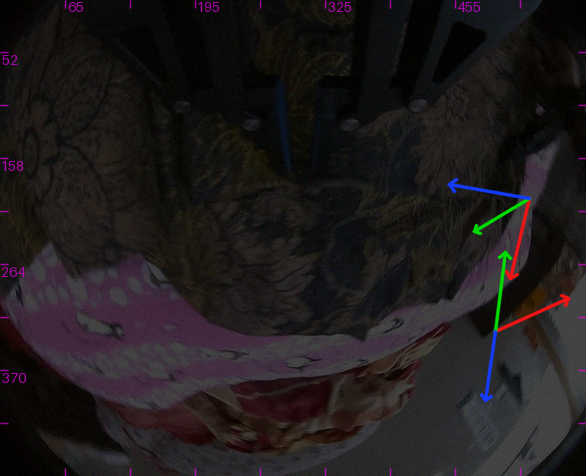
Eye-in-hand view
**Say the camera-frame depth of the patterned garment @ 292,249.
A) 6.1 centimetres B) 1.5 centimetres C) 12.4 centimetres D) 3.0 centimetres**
C

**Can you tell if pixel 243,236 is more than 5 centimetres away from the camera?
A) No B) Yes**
B

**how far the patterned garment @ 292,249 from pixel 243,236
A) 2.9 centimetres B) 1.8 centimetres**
A

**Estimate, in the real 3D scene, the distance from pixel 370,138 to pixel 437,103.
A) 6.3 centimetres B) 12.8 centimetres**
A

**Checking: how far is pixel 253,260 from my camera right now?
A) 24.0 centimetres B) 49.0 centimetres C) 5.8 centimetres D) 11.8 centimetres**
D

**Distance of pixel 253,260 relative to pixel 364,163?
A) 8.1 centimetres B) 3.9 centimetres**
A

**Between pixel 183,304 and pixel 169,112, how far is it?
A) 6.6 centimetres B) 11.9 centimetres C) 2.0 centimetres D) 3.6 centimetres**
B

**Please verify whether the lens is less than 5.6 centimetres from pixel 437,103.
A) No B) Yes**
A

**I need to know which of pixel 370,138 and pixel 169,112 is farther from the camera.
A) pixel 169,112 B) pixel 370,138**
B

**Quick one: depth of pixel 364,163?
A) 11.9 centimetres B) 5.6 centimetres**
A

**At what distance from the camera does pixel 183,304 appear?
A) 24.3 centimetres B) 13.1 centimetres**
B

